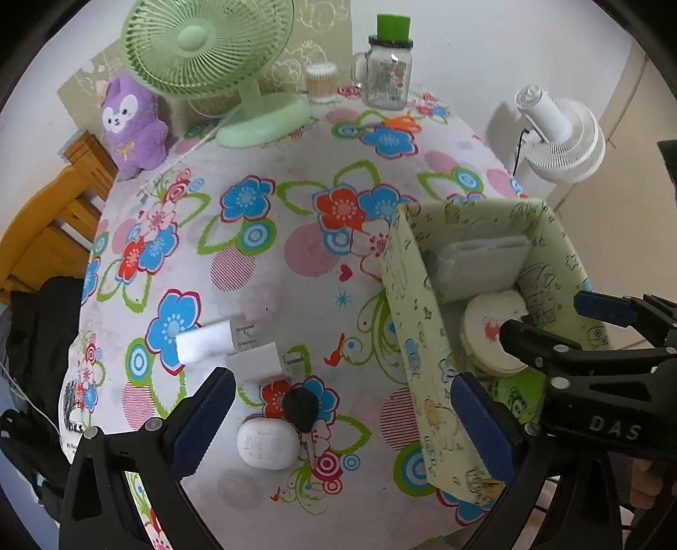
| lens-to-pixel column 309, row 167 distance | 317 millimetres |
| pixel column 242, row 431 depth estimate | 188 millimetres |
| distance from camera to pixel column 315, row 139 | 342 millimetres |
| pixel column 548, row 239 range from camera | 171 millimetres |
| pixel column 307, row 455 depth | 195 millimetres |
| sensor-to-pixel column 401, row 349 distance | 209 millimetres |
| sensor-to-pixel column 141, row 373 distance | 222 millimetres |
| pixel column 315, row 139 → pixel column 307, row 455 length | 404 millimetres |
